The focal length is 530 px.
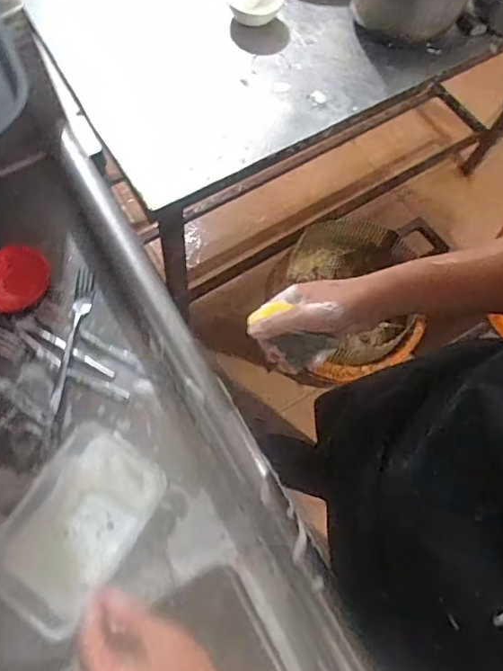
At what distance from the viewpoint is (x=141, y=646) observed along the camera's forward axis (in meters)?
0.439

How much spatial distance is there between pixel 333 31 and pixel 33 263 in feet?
2.108

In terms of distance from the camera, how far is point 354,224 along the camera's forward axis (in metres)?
1.239

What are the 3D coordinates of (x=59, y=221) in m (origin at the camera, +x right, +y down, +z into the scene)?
(-0.284, -0.170, 0.750)

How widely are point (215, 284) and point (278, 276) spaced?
9.48 inches

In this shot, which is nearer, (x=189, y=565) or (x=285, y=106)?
(x=189, y=565)

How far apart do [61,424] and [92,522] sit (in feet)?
0.365

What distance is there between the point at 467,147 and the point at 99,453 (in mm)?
1441

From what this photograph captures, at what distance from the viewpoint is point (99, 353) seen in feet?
2.151

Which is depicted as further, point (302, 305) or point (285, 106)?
point (285, 106)

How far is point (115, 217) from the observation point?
657 mm

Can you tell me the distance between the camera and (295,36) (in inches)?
33.47

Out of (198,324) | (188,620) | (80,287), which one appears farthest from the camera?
(198,324)

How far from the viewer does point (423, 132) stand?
1.659 m

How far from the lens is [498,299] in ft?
1.633

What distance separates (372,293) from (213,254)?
1100mm

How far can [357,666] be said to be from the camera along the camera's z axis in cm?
54.9

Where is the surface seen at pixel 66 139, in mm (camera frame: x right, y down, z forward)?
(-249, -262, 662)

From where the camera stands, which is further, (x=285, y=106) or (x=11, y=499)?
(x=285, y=106)

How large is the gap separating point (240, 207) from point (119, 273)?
92.1 cm

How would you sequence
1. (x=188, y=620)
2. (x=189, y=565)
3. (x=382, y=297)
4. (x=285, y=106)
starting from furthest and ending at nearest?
(x=188, y=620) > (x=285, y=106) > (x=189, y=565) > (x=382, y=297)

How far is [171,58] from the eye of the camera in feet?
3.233

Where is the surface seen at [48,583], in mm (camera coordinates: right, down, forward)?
(-205, 241, 568)
